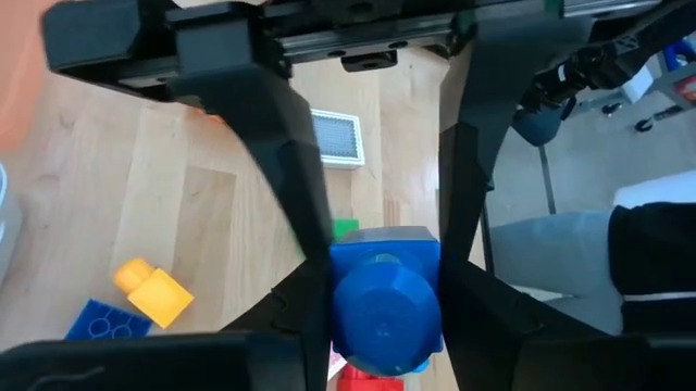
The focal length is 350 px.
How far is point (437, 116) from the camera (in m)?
0.558
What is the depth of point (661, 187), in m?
2.680
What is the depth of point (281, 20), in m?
0.103
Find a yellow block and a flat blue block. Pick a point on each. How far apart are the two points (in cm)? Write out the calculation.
Yellow block: at (154, 293), depth ≈ 27.5 cm
Flat blue block: at (103, 324), depth ≈ 26.2 cm
Difference in the image plane ≈ 3.7 cm
Depth difference = 27.5 − 26.2 = 1.3 cm
Distance = √(difference in the image plane² + depth difference²) = √(3.7² + 1.3²) = 3.9 cm
